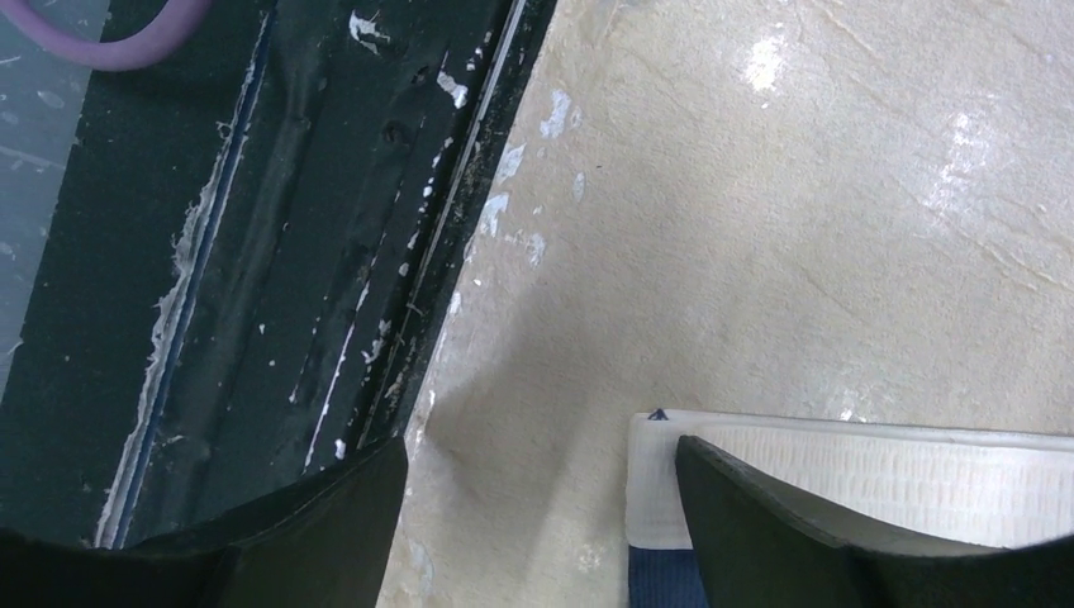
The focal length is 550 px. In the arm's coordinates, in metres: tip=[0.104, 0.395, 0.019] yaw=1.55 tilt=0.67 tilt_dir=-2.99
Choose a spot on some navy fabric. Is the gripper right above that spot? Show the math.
Navy fabric: pixel (665, 575)
Where the gripper would land: (544, 430)
Gap right in the image ≈ 0.036 m
Gap up in the image ≈ -0.040 m
Image right, in the arm's axes = (cos(yaw), sin(yaw)) = (cos(1.55), sin(1.55)) = (0.021, 1.000)
Image up, in the arm's axes = (-sin(yaw), cos(yaw)) = (-1.000, 0.021)
Move = gap right * image right + gap up * image up = 0.036 * (0.021, 1.000) + (-0.040) * (-1.000, 0.021) = (0.041, 0.035) m
Target = tip + move = (0.104, 0.395) + (0.041, 0.035) = (0.145, 0.430) m
Distance to move = sqrt(0.041^2 + 0.035^2) = 0.054 m
Lined up (within 0.02 m)? 0.054 >= 0.02, so no
